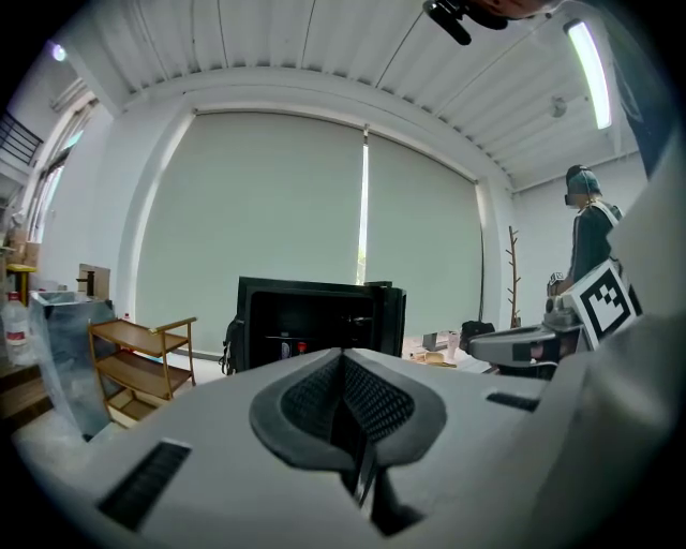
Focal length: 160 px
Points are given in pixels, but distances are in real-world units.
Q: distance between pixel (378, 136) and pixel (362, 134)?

Looks like 0.18 meters.

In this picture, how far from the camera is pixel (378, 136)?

Maybe 1.36 meters.

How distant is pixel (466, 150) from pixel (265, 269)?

roughly 2.66 meters

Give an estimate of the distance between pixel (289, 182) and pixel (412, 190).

My estimate is 1.14 meters.

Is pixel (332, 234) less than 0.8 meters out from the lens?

No.

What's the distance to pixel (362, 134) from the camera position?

Maybe 1.31 meters.

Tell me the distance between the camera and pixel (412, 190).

Estimated at 1.42 meters.

